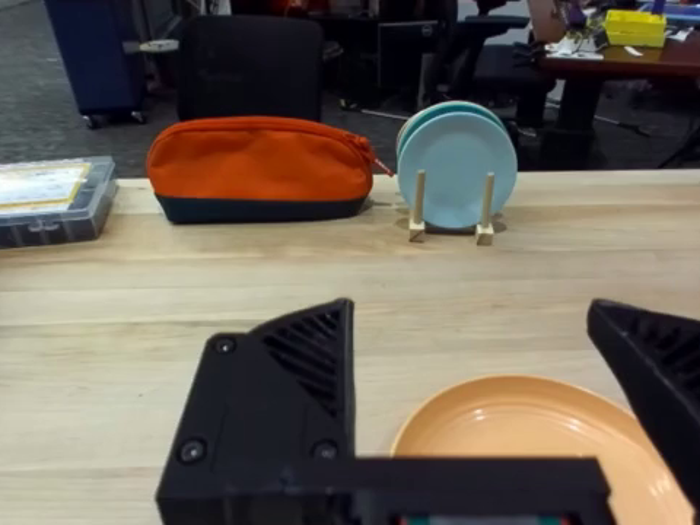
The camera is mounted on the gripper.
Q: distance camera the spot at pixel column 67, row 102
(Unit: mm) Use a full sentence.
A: Looking through the camera, the spot at pixel column 67, row 102 is about 3609 mm away.
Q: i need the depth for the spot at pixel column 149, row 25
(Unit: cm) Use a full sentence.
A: The range from the camera to the spot at pixel column 149, row 25 is 361.0 cm.
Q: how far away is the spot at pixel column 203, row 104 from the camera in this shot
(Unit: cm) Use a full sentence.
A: The spot at pixel column 203, row 104 is at a depth of 157.0 cm.
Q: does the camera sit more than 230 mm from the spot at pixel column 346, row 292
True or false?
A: True.
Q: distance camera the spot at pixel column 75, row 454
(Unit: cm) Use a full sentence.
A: Looking through the camera, the spot at pixel column 75, row 454 is about 34.3 cm away.
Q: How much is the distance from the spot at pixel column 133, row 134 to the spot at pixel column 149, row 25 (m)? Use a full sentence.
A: Measured point to point, the spot at pixel column 133, row 134 and the spot at pixel column 149, row 25 are 0.954 m apart.
